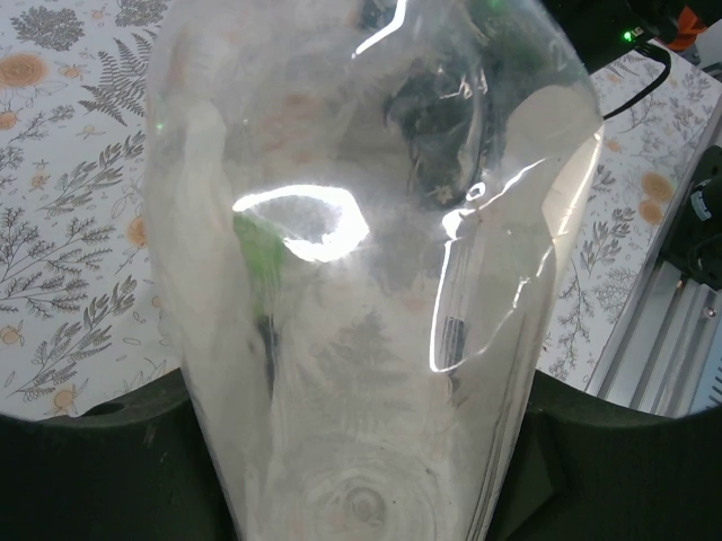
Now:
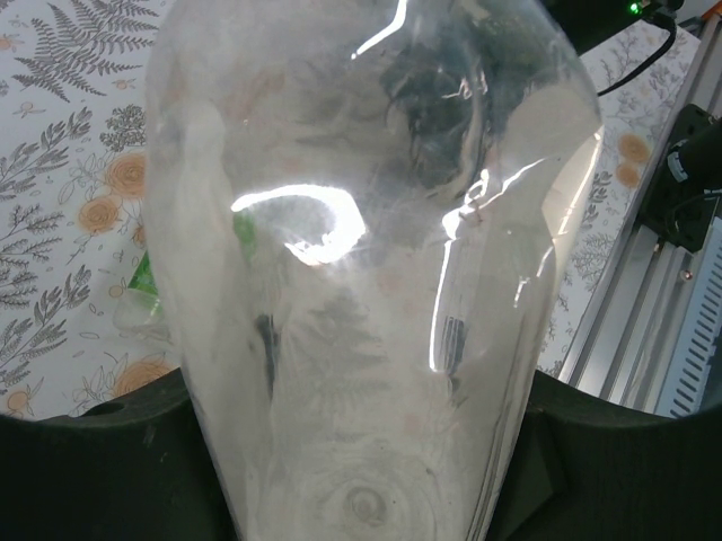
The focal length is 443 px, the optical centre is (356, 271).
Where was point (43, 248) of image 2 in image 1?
[95, 258]
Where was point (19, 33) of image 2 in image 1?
[87, 63]
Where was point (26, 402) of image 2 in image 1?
[71, 401]
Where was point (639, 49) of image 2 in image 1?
[662, 91]
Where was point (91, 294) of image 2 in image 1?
[136, 303]
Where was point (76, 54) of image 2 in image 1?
[135, 83]
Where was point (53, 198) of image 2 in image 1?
[107, 213]
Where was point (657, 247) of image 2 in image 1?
[679, 283]
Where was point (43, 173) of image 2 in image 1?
[99, 189]
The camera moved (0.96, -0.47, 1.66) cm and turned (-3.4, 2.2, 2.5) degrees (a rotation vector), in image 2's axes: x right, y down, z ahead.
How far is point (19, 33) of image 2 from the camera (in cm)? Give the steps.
Match in image 1: (87, 63)
Lens distortion: small
Corrected for the turn = (87, 63) rotated by (3.4, -2.2, -2.5) degrees = (44, 37)
Parallax in x = 44 - 19 = 25 px
Pixels from centre = 44 - 356 = -312 px
Depth = (focal length * move right - pixels from centre * move ahead) / parallax = (443 * 0.96 - (-312) * 1.66) / 25 = (425.28 - (-517.92)) / 25 = 943.2 / 25 = 37.7 cm
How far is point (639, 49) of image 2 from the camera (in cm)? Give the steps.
Match in image 1: (662, 91)
Lens distortion: small
Corrected for the turn = (662, 91) rotated by (3.4, -2.2, -2.5) degrees = (637, 52)
Parallax in y = 52 - 49 = 3 px, too small to triangulate
Depth by eye ≈ 55.5 cm
